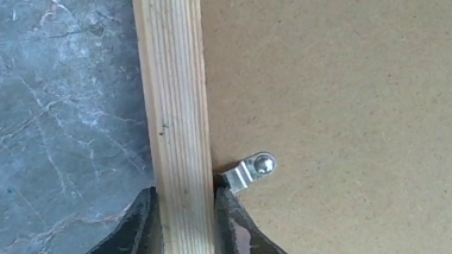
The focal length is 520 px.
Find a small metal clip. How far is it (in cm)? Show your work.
Location: (258, 165)
Edge pixels: (229, 184), (273, 156)
Size in the image = sqrt((273 - 229)^2 + (184 - 156)^2) = 52 px
Physical size: about 1.6 cm
Distance from the camera = focal length * physical size / size in the image = 520 * 1.6 / 52 = 16.0 cm
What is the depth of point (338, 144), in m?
0.156
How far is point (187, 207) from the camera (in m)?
0.128
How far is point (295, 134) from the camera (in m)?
0.154
